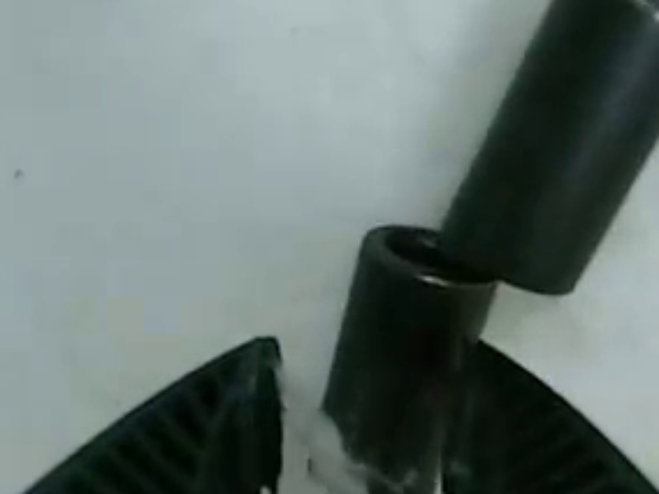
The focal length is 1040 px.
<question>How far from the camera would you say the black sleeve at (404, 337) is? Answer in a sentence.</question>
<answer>By my estimate, the black sleeve at (404, 337) is 126 millimeters from the camera.</answer>
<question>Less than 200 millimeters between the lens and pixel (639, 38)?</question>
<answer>yep</answer>
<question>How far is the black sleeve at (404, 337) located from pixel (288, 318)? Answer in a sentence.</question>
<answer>A straight line from the black sleeve at (404, 337) to pixel (288, 318) would be 25 millimeters long.</answer>
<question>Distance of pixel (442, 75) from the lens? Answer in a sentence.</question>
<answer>The photo places pixel (442, 75) at a depth of 131 millimeters.</answer>
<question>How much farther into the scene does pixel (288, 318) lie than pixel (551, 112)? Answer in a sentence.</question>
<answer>Compared with pixel (551, 112), pixel (288, 318) is farther from the lens by 28 millimeters.</answer>
